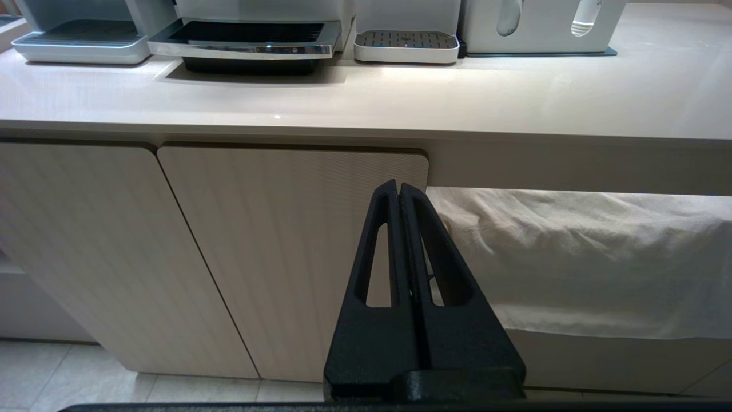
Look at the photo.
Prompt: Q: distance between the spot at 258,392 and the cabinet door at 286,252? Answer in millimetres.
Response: 652 millimetres

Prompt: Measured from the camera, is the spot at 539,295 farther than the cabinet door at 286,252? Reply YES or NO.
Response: YES

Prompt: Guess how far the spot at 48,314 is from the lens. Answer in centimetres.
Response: 114.4 centimetres

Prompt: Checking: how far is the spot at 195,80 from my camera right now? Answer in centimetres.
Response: 61.5 centimetres

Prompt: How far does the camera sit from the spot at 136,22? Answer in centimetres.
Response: 66.3 centimetres

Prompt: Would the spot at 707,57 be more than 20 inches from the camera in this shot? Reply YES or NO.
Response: YES

